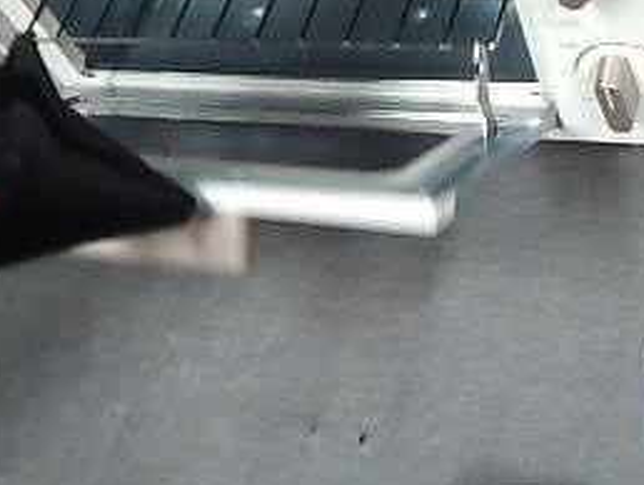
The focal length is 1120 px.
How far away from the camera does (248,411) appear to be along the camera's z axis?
0.528 m

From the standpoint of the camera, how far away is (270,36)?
24.56 inches

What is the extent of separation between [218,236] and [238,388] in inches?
3.48

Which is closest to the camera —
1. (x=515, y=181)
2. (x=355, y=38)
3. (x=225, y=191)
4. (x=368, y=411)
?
(x=225, y=191)

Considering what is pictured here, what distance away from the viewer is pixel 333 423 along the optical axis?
0.511 metres

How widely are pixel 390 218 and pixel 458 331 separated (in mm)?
91

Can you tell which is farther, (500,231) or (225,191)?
(500,231)

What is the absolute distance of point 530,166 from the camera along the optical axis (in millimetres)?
547

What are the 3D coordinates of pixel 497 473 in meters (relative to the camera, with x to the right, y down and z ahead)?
(0.073, 0.095, 0.476)

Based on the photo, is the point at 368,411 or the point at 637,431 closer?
the point at 637,431

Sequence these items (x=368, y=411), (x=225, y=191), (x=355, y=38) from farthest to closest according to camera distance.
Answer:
(x=355, y=38) → (x=368, y=411) → (x=225, y=191)

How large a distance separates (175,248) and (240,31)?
18.8cm

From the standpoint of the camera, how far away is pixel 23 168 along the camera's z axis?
380 mm

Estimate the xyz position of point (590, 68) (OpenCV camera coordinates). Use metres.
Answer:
(0.110, -0.071, 0.462)

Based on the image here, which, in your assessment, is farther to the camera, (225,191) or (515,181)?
(515,181)

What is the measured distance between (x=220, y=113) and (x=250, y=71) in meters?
0.039

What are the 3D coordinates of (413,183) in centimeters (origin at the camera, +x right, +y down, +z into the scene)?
(3.8, -2.4, 46.5)

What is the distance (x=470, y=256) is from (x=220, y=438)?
144 millimetres

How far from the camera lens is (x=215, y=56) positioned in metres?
0.572

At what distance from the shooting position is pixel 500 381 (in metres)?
0.496

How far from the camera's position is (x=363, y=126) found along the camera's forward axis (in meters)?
0.557

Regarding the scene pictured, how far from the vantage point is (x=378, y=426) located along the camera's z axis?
1.652 ft

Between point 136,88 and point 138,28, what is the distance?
0.220 feet
